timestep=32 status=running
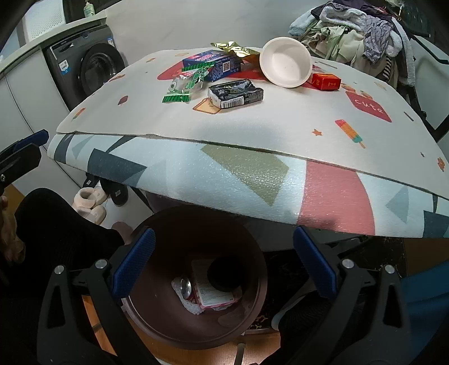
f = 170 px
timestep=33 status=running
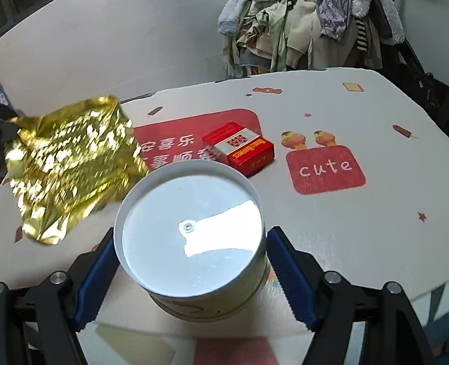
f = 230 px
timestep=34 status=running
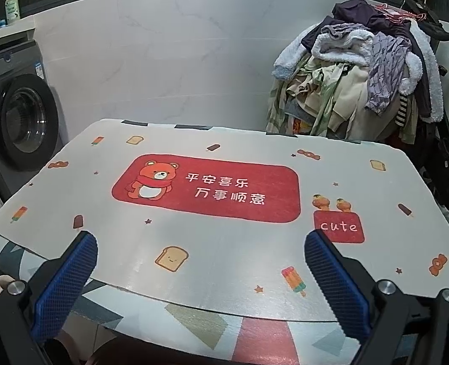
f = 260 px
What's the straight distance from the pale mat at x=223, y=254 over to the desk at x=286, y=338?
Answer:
Roughly 0.164 m in a straight line.
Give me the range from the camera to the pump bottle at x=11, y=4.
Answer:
0.822 m from the camera.
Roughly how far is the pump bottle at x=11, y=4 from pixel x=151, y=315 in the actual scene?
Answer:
approx 1.694 m
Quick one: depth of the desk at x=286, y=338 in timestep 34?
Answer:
Estimated at 0.283 m.
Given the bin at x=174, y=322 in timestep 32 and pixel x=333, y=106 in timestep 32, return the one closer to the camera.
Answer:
Pixel x=333, y=106 in timestep 32 is nearer the lens.
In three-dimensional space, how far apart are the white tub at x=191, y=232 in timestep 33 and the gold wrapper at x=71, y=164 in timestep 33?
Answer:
0.133 m or so.
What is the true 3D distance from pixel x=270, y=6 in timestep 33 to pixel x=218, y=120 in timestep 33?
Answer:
Somewhere around 0.590 m.
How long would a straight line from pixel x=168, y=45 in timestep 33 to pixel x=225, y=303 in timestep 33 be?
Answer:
Around 1.195 m.
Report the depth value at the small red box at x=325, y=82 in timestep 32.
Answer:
Close to 0.227 m.
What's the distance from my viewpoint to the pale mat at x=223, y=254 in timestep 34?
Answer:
That's 0.392 m.
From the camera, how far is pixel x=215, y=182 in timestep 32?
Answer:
The camera is 0.152 m from pixel x=215, y=182 in timestep 32.
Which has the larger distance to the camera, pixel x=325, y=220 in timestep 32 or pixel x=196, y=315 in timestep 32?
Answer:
Pixel x=196, y=315 in timestep 32 lies farther out.
